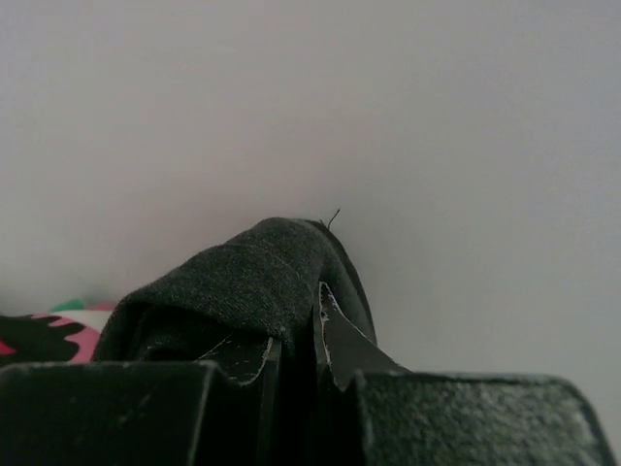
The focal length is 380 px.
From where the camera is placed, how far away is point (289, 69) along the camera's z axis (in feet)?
0.71

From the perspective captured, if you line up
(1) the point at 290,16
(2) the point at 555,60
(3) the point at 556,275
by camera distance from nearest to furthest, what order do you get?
(2) the point at 555,60 → (1) the point at 290,16 → (3) the point at 556,275

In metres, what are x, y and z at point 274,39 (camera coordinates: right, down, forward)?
(-0.020, -0.110, 0.210)

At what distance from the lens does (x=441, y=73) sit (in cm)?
18.9

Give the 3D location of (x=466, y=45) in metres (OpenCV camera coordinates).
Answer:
(0.074, -0.091, 0.179)

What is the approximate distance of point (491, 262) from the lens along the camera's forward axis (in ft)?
0.76

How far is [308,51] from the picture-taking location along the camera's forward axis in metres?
0.21

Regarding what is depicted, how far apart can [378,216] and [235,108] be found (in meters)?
0.11

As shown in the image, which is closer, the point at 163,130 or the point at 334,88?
the point at 334,88

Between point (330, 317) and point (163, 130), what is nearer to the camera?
point (330, 317)

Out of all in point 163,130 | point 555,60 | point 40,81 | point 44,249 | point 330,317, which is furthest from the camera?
point 44,249

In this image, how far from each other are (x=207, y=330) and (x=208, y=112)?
191 mm

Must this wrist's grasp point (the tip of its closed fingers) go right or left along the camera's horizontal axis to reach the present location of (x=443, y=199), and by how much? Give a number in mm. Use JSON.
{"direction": "right", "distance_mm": 82}

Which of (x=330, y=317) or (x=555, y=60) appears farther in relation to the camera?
(x=555, y=60)

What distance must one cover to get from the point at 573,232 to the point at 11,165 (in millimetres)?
475

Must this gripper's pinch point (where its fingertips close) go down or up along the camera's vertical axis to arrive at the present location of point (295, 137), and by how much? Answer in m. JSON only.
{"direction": "up", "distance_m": 0.082}

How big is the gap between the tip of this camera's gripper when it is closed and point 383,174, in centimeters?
10.8

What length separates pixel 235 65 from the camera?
0.23m

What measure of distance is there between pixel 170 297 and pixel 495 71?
0.18m

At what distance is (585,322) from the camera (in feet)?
0.76

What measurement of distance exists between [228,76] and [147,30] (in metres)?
0.06

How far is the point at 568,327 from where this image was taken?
0.24 m

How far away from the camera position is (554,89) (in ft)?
0.57

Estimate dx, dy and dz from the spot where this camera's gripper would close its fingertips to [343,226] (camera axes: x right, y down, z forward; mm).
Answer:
(26, -27, 109)

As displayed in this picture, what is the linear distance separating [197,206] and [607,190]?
0.26 meters

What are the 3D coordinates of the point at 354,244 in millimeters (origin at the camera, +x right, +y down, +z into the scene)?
(30, 5, 262)

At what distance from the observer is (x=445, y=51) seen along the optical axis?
183mm
